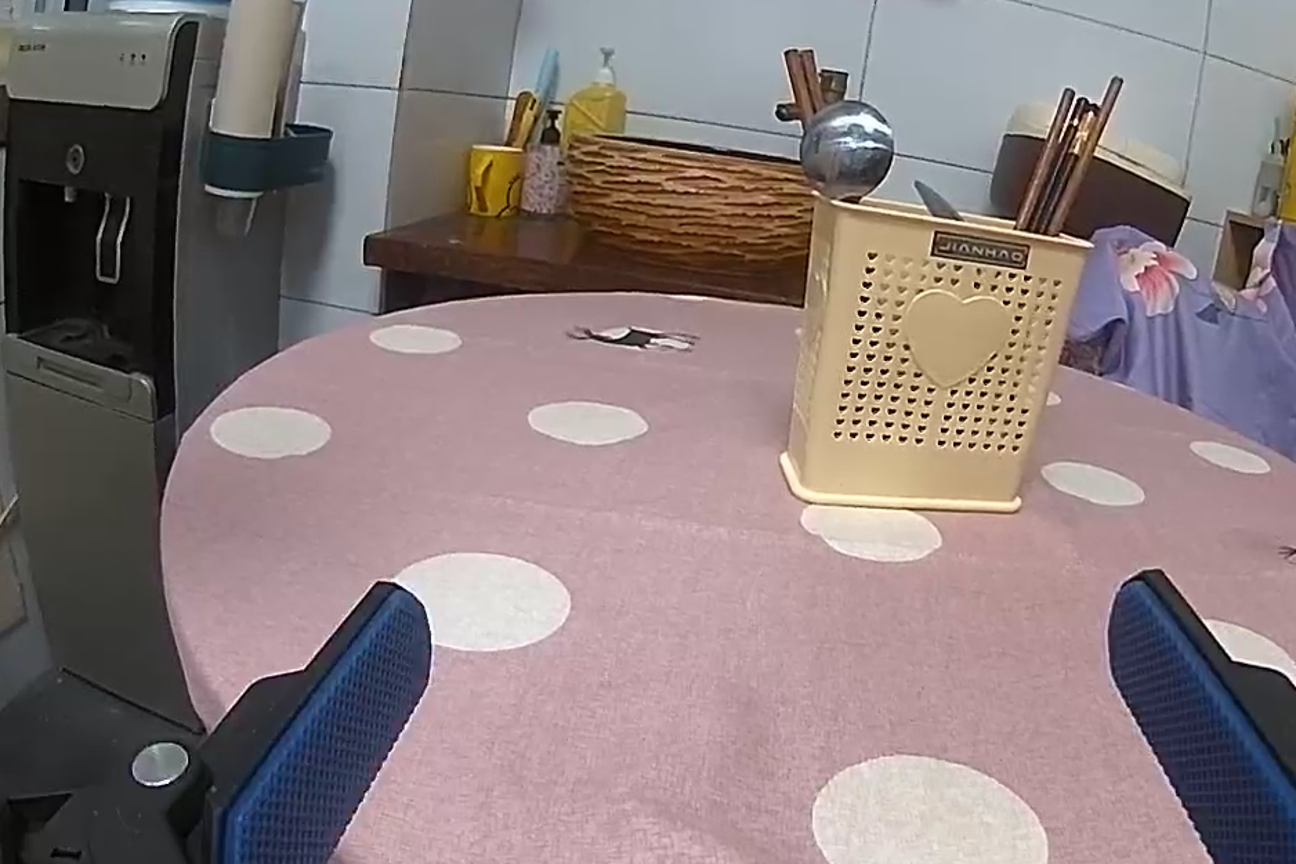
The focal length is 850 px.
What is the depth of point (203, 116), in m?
0.774
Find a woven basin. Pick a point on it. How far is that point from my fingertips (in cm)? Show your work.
Where the fingertips would meet: pixel (767, 563), depth ≈ 13.1 cm
Woven basin: pixel (685, 203), depth ≈ 97.3 cm
Ahead = object depth − fingertip depth = 97.3 − 13.1 = 84.2 cm
Right of the fingertips ≈ -9.6 cm
Down from the fingertips ≈ -19.5 cm
Total distance = √(ahead² + right² + down²) = √(84.2² + (-9.6)² + (-19.5)²) = 87.0 cm
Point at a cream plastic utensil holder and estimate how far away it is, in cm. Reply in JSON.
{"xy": [931, 333], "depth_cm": 42.0}
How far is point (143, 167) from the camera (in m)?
0.730
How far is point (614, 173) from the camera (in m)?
0.988
